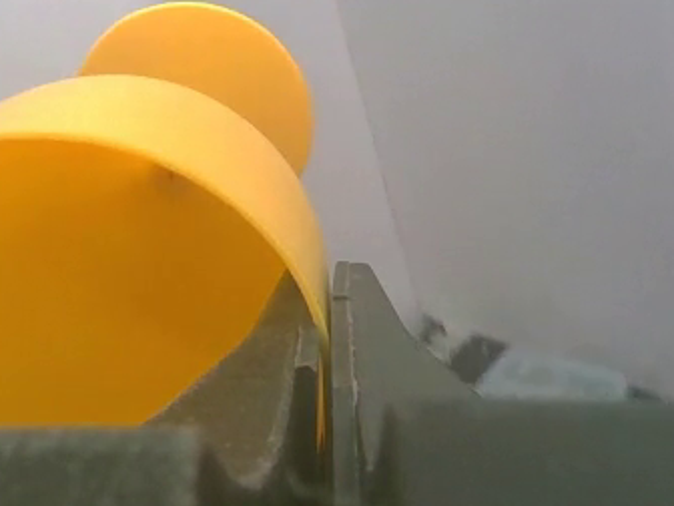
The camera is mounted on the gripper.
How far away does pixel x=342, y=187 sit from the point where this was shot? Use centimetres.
100.1 cm.

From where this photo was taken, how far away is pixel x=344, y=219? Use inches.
39.9 in.

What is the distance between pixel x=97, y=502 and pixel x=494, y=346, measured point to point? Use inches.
39.9 in.

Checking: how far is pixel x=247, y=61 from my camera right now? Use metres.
0.254 m.

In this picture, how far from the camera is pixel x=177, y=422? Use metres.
0.084 m.

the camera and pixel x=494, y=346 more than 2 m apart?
No.

